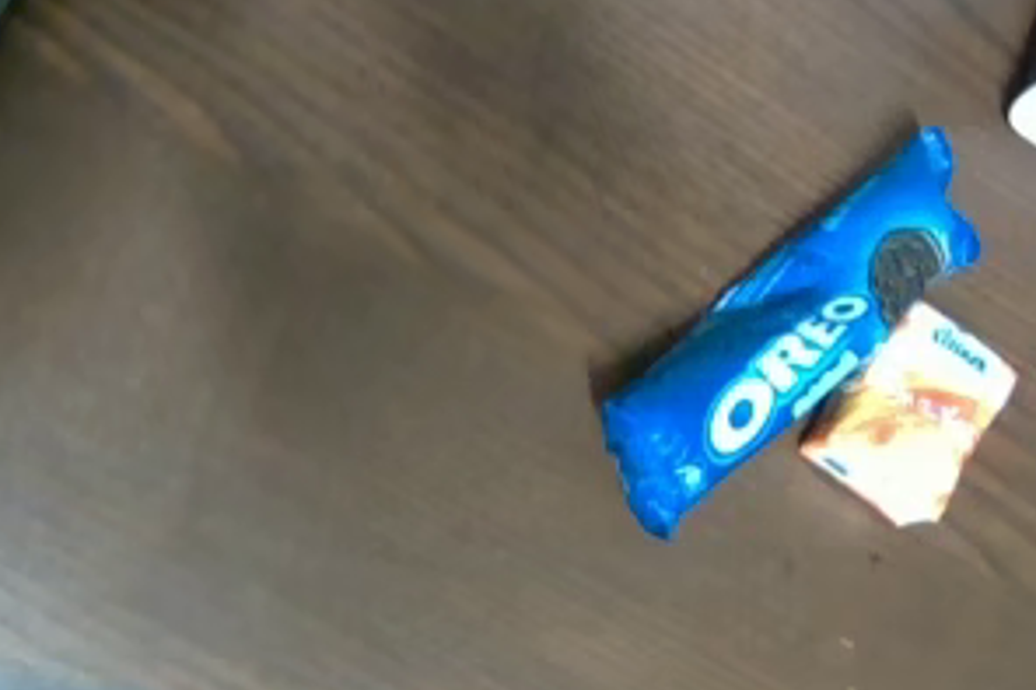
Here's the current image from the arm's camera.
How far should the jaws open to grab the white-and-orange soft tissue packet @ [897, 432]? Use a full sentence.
The white-and-orange soft tissue packet @ [897, 432] is roughly 2 in across.
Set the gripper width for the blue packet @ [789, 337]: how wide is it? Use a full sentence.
A gripper closing on the blue packet @ [789, 337] needs an opening of about 2 in.
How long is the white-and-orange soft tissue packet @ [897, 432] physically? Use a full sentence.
The true length of the white-and-orange soft tissue packet @ [897, 432], not its pixel size, is 3 in.
